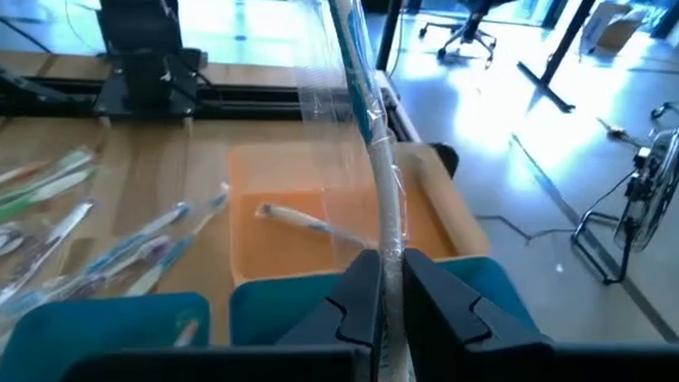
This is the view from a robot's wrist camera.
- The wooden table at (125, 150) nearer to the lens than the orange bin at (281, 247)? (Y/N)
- N
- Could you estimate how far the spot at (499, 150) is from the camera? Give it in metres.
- 2.19m
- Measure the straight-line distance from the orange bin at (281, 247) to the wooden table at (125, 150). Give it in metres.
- 0.25m
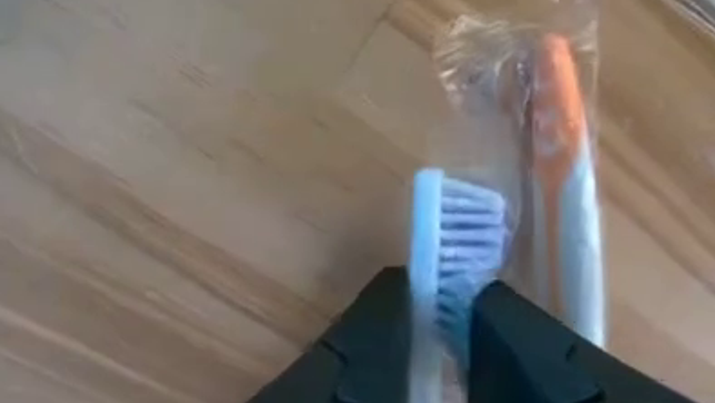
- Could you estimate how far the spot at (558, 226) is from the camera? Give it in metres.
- 0.11m
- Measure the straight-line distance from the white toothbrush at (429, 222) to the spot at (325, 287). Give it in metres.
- 0.03m
